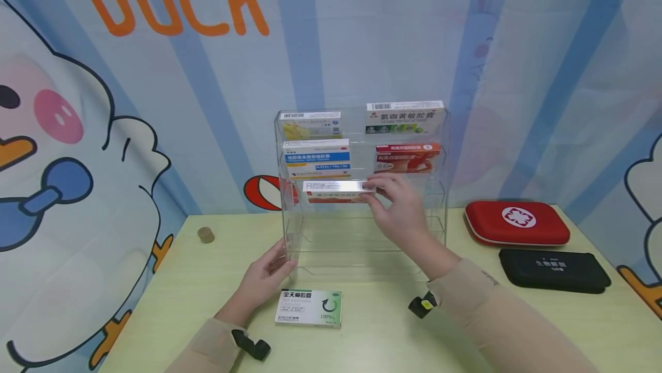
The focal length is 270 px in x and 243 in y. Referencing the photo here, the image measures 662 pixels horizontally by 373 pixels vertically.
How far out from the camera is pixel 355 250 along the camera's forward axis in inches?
24.71

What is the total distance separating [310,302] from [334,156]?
0.315 meters

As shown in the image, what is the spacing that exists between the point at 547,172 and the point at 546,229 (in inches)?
5.84

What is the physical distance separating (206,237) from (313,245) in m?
0.267

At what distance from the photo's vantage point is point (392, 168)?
516 mm

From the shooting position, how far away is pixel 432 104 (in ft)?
1.494

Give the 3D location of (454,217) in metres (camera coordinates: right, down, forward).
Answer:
(0.309, 0.086, 0.677)

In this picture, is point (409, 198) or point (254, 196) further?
point (254, 196)

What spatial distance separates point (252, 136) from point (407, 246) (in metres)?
0.385

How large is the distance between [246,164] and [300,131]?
18.8 centimetres

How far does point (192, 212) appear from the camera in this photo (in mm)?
731

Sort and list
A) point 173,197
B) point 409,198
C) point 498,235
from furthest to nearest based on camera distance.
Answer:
1. point 173,197
2. point 498,235
3. point 409,198

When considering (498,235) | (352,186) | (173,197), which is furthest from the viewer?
(173,197)

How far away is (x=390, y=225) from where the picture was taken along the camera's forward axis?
16.62 inches

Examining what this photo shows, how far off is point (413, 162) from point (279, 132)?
254mm

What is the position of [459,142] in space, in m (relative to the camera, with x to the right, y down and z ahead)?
(0.275, -0.106, 0.577)

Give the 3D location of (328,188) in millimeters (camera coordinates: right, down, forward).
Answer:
(-7, 2, 471)

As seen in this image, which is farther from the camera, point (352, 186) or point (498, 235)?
point (498, 235)

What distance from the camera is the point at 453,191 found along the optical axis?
2.156 ft

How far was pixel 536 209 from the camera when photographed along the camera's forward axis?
63.5cm

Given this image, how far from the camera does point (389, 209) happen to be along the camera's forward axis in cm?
42.7

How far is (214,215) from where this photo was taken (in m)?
0.736
